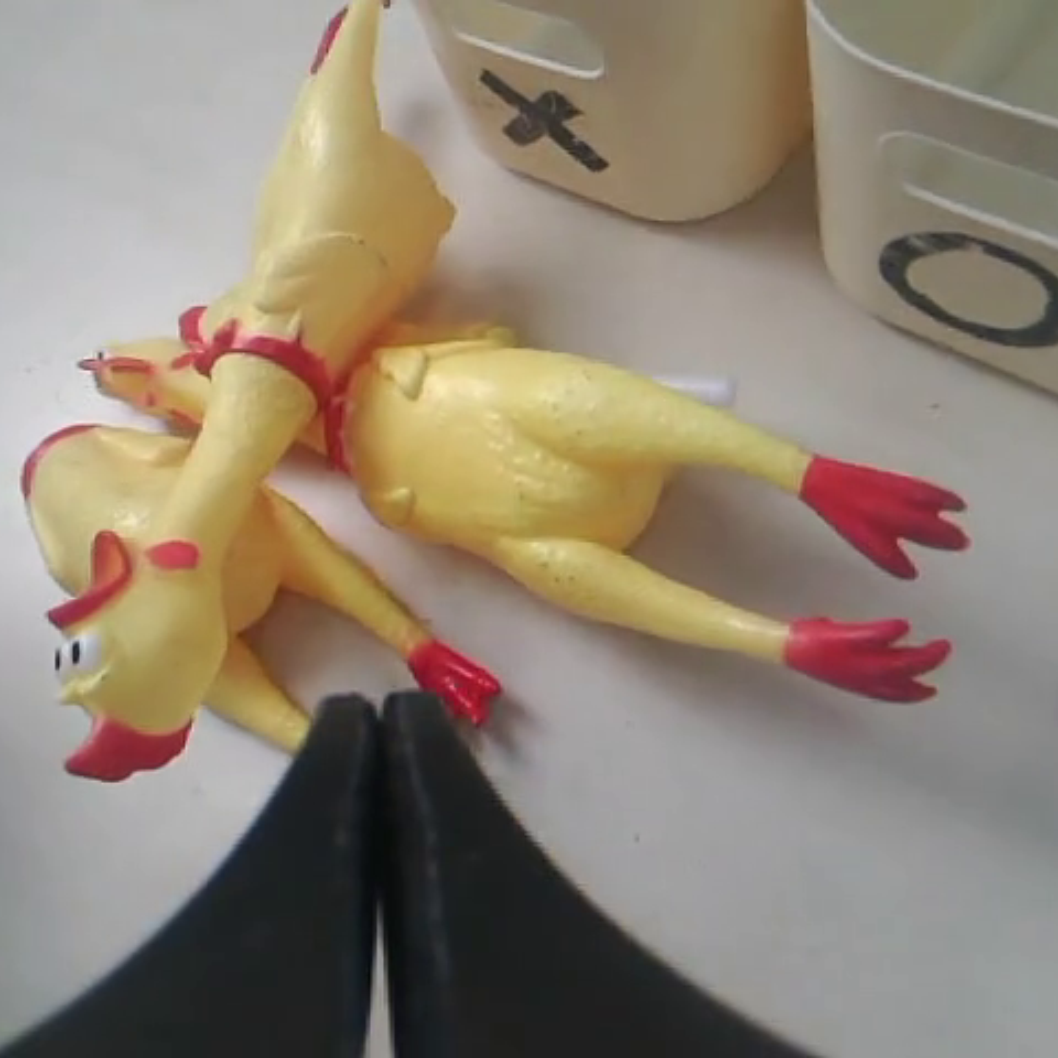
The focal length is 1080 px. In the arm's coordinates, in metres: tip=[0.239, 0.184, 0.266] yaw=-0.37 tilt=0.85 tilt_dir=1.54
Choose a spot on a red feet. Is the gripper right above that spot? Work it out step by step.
Red feet: pixel (876, 508)
Spot straight below the gripper: (658, 916)
Gap right in the image ≈ 0.077 m
Gap up in the image ≈ 0.101 m
Image right, in the arm's axes = (cos(yaw), sin(yaw)) = (cos(-0.37), sin(-0.37)) = (0.932, -0.362)
Image up, in the arm's axes = (-sin(yaw), cos(yaw)) = (0.362, 0.932)
Move = gap right × image right + gap up × image up = 0.077 × (0.932, -0.362) + 0.101 × (0.362, 0.932) = (0.108, 0.066) m
Goal = tip + move = (0.239, 0.184) + (0.108, 0.066) = (0.347, 0.250) m
Distance to move = √(0.108² + 0.066²) = 0.127 m
Lined up (within 0.02 m)? 0.127 ≥ 0.02, so no
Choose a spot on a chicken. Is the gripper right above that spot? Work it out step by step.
Chicken: pixel (483, 446)
Spot straight below the gripper: (658, 916)
Gap right in the image ≈ -0.038 m
Gap up in the image ≈ 0.148 m
Image right, in the arm's axes = (cos(yaw), sin(yaw)) = (cos(-0.37), sin(-0.37)) = (0.932, -0.362)
Image up, in the arm's axes = (-sin(yaw), cos(yaw)) = (0.362, 0.932)
Move = gap right × image right + gap up × image up = -0.038 × (0.932, -0.362) + 0.148 × (0.362, 0.932) = (0.018, 0.152) m
Goal = tip + move = (0.239, 0.184) + (0.018, 0.152) = (0.257, 0.336) m
Distance to move = √(0.018² + 0.152²) = 0.153 m
Lined up (within 0.02 m)? 0.153 ≥ 0.02, so no
